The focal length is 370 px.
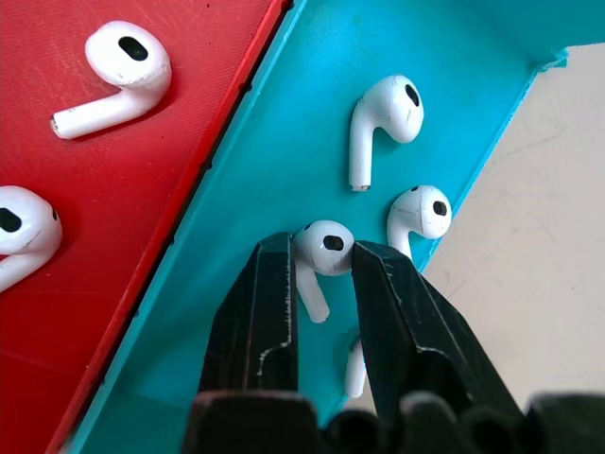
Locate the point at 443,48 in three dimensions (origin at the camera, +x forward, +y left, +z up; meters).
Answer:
(0.109, -0.043, 0.052)

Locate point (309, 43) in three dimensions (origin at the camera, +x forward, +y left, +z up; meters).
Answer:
(0.097, -0.003, 0.048)

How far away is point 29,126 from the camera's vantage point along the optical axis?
0.09 metres

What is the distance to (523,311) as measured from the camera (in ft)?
0.46

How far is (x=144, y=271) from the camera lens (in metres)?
0.09

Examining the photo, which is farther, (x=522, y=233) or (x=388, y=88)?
(x=522, y=233)

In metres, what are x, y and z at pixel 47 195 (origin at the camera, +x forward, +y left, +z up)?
(0.090, 0.061, 0.007)

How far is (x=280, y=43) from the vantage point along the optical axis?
90mm

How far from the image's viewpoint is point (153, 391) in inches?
3.94

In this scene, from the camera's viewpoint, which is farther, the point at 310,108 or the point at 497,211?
the point at 497,211

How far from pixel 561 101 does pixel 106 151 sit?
143mm

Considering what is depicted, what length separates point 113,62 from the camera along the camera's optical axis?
0.251 ft

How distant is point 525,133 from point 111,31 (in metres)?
0.12

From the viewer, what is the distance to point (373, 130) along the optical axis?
4.12 inches

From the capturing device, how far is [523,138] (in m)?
0.12

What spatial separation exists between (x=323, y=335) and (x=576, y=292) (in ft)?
0.35

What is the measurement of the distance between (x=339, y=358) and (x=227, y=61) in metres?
0.09

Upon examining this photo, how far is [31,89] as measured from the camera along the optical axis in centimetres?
8.7

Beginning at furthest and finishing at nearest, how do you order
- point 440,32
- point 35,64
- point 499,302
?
point 499,302 > point 440,32 > point 35,64

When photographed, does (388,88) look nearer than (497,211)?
Yes

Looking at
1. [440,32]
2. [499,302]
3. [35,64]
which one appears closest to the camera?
[35,64]

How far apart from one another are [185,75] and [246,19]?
0.068 feet

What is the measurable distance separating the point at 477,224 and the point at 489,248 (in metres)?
0.01
